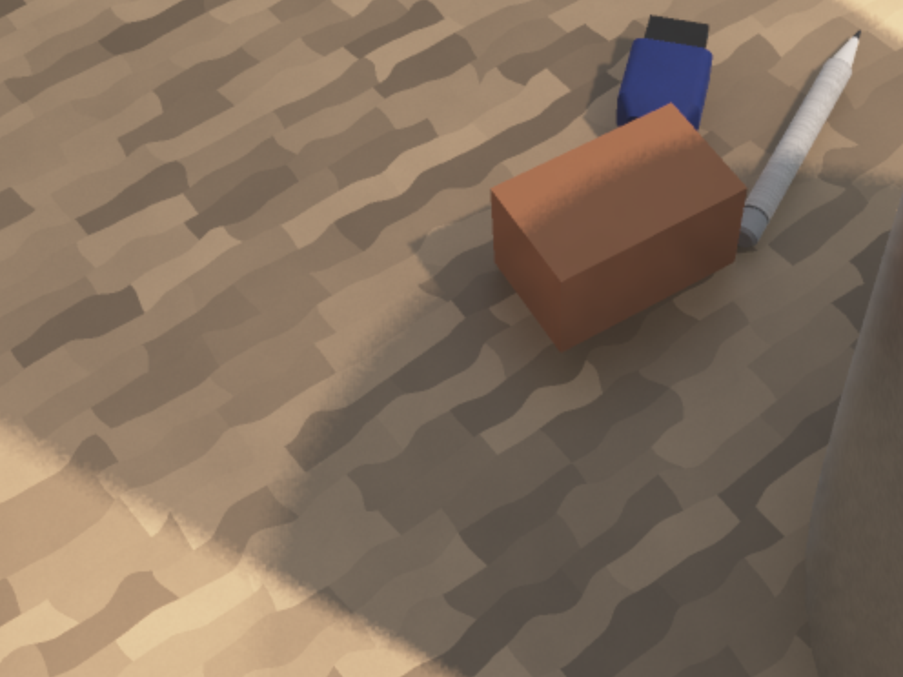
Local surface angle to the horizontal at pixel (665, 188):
0 deg
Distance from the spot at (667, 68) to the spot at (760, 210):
5.1 cm
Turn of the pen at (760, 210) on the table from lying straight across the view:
60 deg
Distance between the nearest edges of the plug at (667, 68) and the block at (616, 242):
0.9 cm
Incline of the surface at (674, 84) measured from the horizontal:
0 deg
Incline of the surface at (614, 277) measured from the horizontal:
90 deg
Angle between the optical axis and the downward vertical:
33 deg
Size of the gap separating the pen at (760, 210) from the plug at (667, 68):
2.2 cm
